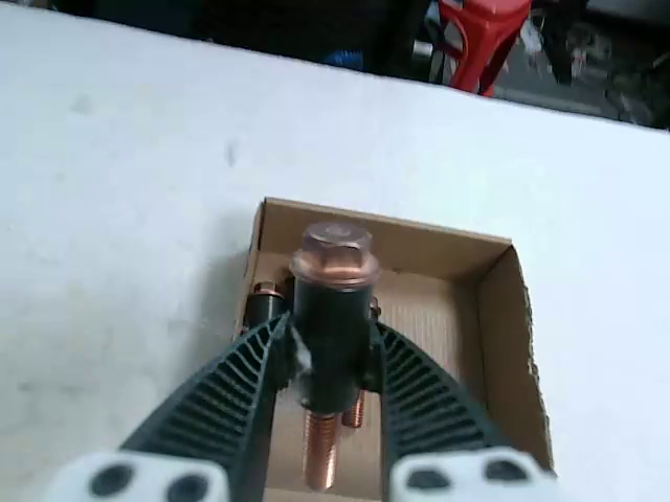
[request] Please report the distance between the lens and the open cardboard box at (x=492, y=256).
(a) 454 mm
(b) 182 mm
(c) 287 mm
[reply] c
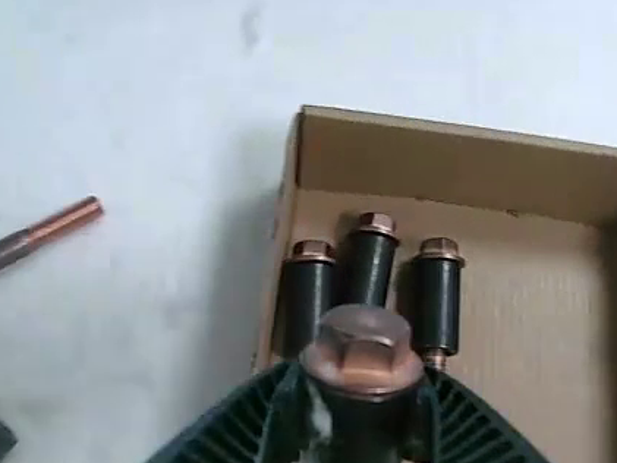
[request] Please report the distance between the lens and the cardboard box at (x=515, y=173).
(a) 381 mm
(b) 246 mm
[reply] b
